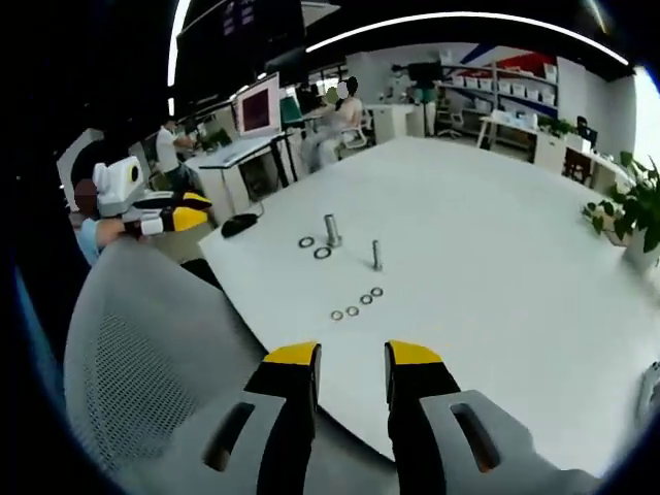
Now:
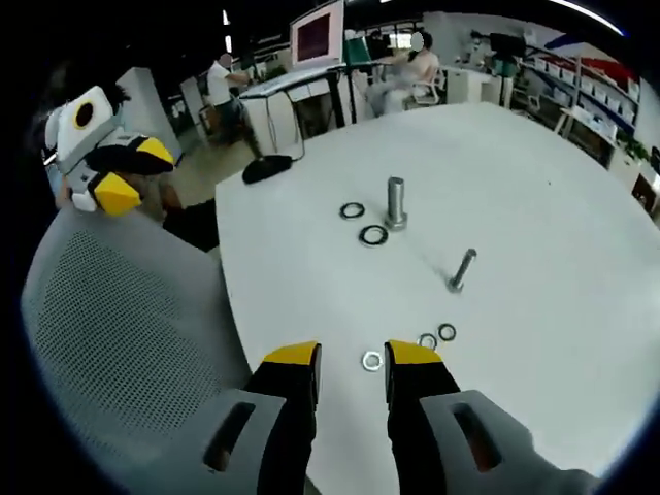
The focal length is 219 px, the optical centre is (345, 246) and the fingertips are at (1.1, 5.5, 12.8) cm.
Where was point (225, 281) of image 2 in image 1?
[230, 305]
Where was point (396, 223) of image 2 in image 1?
[335, 243]
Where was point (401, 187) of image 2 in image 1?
[333, 218]
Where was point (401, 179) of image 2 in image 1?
[332, 214]
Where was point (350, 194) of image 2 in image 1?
[303, 232]
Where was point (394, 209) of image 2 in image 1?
[332, 235]
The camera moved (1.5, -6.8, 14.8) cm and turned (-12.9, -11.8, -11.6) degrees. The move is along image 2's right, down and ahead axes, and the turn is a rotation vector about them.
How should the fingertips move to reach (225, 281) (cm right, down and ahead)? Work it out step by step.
In image 1: (230, 305)
Lens distortion: too large to triangulate
Depth by eye ≈ 27.4 cm
Right of the camera ≈ -17.0 cm
Down from the camera ≈ 4.9 cm
From the fingertips = (right, down, depth) - fingertips = (-17.0, 4.9, 27.4) - (1.1, 5.5, 12.8) = (-18.1, -0.6, 14.6) cm
Is that point where the fingertips would close? no
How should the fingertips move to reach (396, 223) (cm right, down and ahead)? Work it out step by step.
In image 1: (335, 243)
Lens distortion: small
Without the rotation = (335, 243) rotated by (12.9, 11.8, 11.6) degrees = (387, 195)
Shift in y = 195 - 223 = -28 px
Pixels from centre = 195 - 246 = -51 px
Depth = (focal length × move down - pixels from centre × move ahead) / shift = (219 × (-6.8) - (-51) × 14.8) / (-28) = (-1489.2 - (-754.8)) / (-28) = -734.4 / (-28) = 26.2 cm
Right of the camera ≈ 6.3 cm
Down from the camera ≈ -2.9 cm
From the fingertips = (right, down, depth) - fingertips = (6.3, -2.9, 26.2) - (1.1, 5.5, 12.8) = (5.2, -8.4, 13.4) cm
Is that point where the fingertips would close? no
